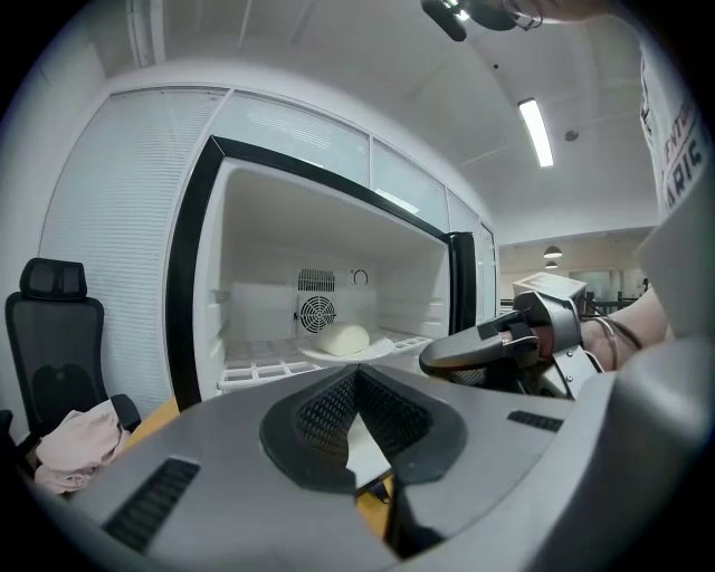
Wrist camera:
In camera coordinates, point x=448, y=365 has a depth of 12.5 cm.
The camera depth at point x=297, y=385 is 7.7 cm.
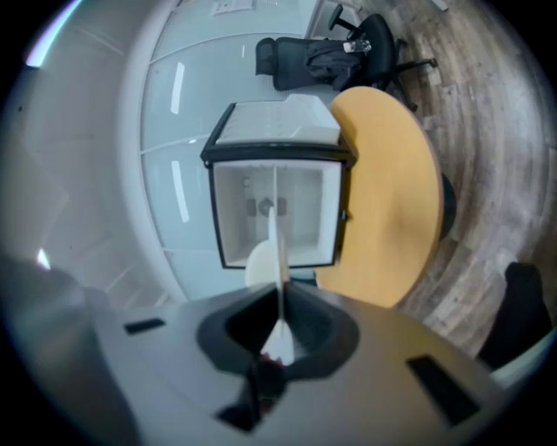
In camera coordinates, point x=199, y=280 has a depth of 134.7 cm.
The camera depth at point x=385, y=301 is 23.0 cm.
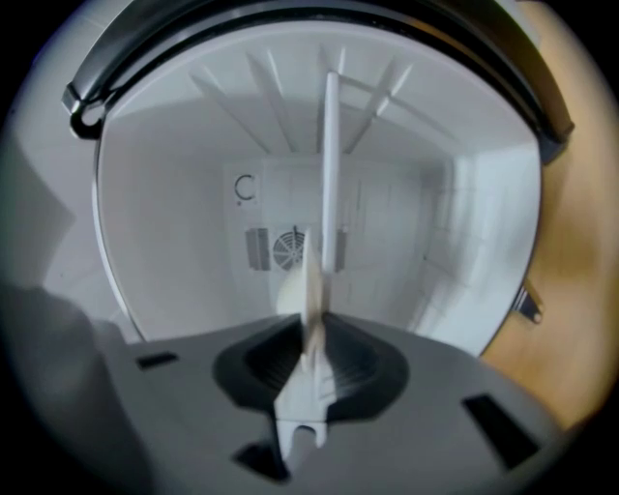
In camera coordinates, point x=265, y=237 has a depth of 26.0 cm.
The camera depth at point x=306, y=131 is 13.5 cm.
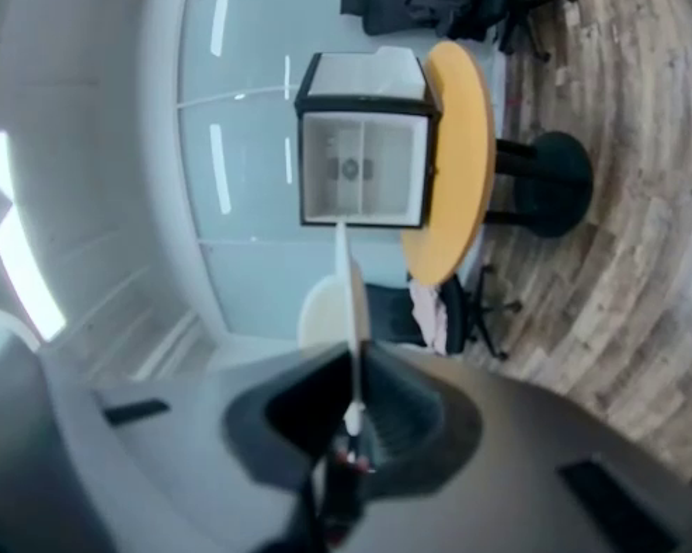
In camera coordinates, point x=237, y=343 has a depth of 219.0 cm.
The camera depth at point x=375, y=324 is 159.3 cm.
